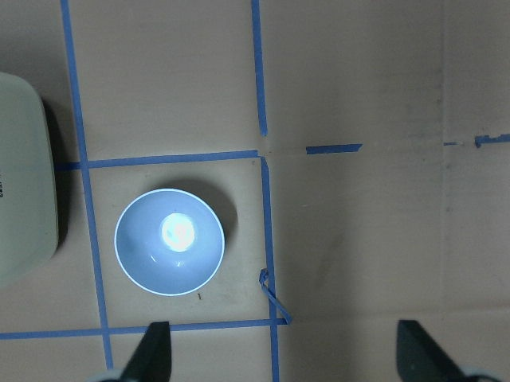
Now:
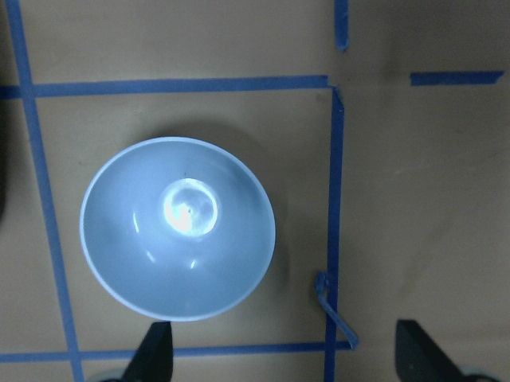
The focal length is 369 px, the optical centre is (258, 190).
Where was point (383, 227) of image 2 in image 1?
[300, 240]
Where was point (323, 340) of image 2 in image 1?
[268, 317]
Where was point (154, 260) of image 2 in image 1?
[157, 262]
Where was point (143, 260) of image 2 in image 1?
[150, 263]
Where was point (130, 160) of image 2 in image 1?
[142, 203]
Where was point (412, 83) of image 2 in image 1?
[307, 153]
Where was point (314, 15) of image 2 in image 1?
[246, 118]
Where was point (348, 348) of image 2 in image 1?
[285, 323]
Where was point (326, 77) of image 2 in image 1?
[256, 151]
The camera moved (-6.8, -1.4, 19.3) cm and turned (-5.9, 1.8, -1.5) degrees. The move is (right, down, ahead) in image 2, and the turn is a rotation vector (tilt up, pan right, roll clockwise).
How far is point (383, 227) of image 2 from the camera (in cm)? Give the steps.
Match in image 1: (300, 240)
Lens distortion: small
Corrected for the turn = (300, 240) rotated by (5.9, -1.8, 1.5) degrees = (287, 203)
Disparity in x = 287 − 383 = -96 px
Pixels from centre = 287 − 258 = 29 px
Depth = (focal length × move right − pixels from centre × move ahead) ÷ disparity = (369 × (-6.8) − 29 × 19.3) ÷ (-96) = (-2509.2 − 559.7) ÷ (-96) = -3068.9 ÷ (-96) = 32.0 cm
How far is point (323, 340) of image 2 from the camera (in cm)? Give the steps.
Match in image 1: (268, 317)
Lens distortion: small
Corrected for the turn = (268, 317) rotated by (5.9, -1.8, 1.5) degrees = (254, 276)
Disparity in x = 254 − 323 = -69 px
Pixels from centre = 254 − 258 = -4 px
Depth = (focal length × move right − pixels from centre × move ahead) ÷ disparity = (369 × (-6.8) − (-4) × 19.3) ÷ (-69) = (-2509.2 − (-77.2)) ÷ (-69) = -2432 ÷ (-69) = 35.2 cm
